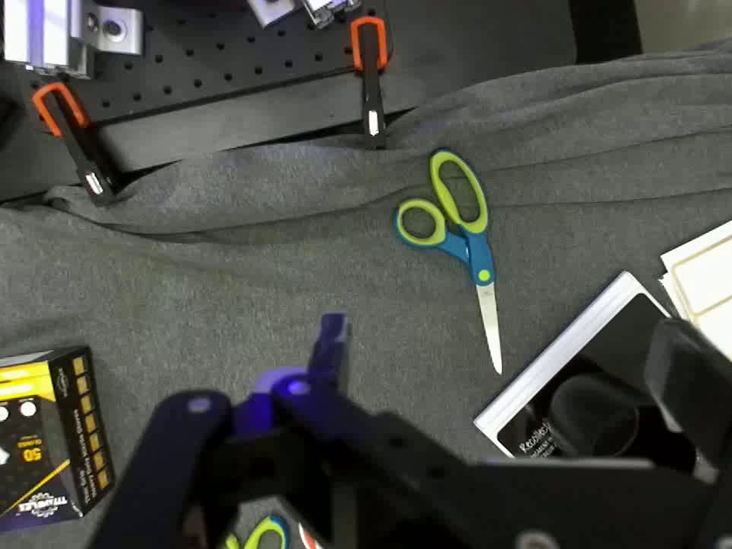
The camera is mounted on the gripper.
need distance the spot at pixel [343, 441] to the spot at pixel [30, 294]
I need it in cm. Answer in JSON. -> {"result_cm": 49.8}
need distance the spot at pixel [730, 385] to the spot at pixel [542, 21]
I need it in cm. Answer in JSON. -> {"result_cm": 44.0}
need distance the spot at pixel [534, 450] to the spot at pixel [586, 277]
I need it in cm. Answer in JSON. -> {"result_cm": 16.6}
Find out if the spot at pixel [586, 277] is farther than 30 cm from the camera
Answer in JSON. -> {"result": true}
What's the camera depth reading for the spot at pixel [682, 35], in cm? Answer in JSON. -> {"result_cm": 52.9}
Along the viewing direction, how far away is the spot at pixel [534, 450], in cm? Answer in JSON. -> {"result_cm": 50.6}
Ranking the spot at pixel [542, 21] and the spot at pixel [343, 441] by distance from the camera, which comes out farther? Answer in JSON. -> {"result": "spot at pixel [542, 21]"}
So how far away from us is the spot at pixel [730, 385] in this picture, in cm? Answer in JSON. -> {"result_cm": 12.0}
